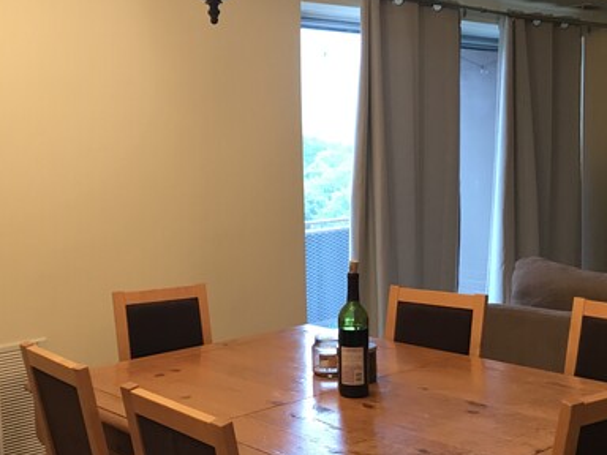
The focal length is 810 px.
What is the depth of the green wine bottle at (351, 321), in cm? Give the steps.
Edges: (354, 262), (353, 398)
Actual span ≈ 33.5 cm
Apparent span = √((354 − 353)² + (398 − 262)²) = 136 px
Depth = focal length × actual span / apparent span = 810 × 33.5 / 136 = 199.5 cm
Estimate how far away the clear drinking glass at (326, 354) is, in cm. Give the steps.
Edges: (325, 334), (324, 378)
Actual span ≈ 12.0 cm
Apparent span = √((325 − 324)² + (378 − 334)²) = 44 px
Depth = focal length × actual span / apparent span = 810 × 12.0 / 44 = 220.9 cm
